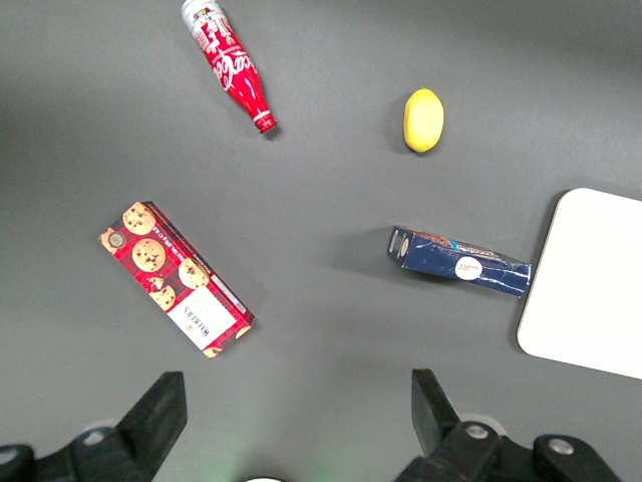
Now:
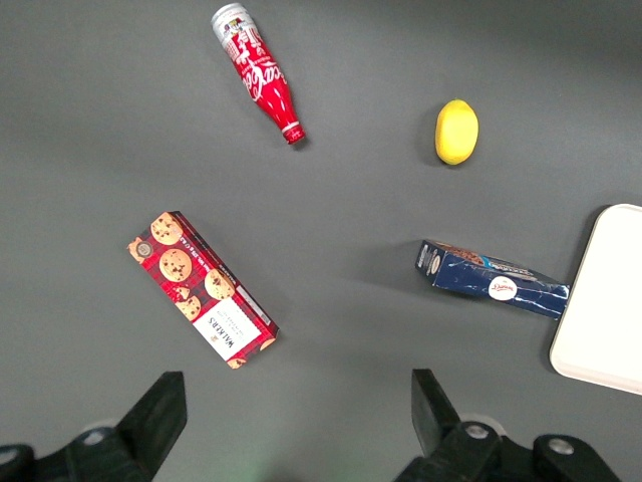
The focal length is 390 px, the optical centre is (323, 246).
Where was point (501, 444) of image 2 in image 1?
on the gripper
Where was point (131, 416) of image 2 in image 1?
on the gripper
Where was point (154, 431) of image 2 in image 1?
on the gripper
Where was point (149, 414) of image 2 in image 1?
on the gripper
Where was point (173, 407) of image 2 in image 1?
on the gripper
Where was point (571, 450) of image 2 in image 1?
on the gripper
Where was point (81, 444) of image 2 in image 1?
on the gripper
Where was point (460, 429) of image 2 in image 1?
on the gripper
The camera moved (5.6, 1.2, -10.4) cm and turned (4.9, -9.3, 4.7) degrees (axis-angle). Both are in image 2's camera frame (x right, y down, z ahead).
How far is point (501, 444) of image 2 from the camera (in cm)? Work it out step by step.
Match in image 1: it moves with the camera, so can't triangulate
Depth by eye: about 10.0 cm
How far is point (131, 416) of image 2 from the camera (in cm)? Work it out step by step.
Match in image 1: it moves with the camera, so can't triangulate
Depth by eye: about 11.7 cm
